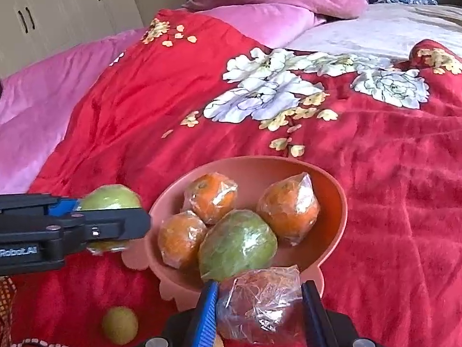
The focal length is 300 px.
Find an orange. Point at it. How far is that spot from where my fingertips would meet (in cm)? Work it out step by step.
Where the fingertips would meet: pixel (262, 297), depth ≈ 12.9 cm
Orange: pixel (180, 236), depth ≈ 19.7 cm
Ahead = object depth - fingertip depth = 19.7 - 12.9 = 6.8 cm
Right of the fingertips ≈ -5.5 cm
Down from the fingertips ≈ -2.3 cm
Straight-line distance = √(ahead² + right² + down²) = √(6.8² + (-5.5)² + (-2.3)²) = 9.0 cm
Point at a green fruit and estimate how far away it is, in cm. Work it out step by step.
Position in the image: (239, 242)
Edge pixels: (199, 254), (273, 232)
Span in the image = √((273 - 199)² + (254 - 232)²) = 77 px
True span ≈ 4.7 cm
Distance = focal length × true span / span in the image = 300 × 4.7 / 77 = 18.3 cm
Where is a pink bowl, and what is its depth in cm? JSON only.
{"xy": [253, 173], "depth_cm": 24.8}
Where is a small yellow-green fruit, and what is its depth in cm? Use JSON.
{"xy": [118, 323], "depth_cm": 17.0}
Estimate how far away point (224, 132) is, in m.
0.322
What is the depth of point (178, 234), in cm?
19.8
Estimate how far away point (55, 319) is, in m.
0.194
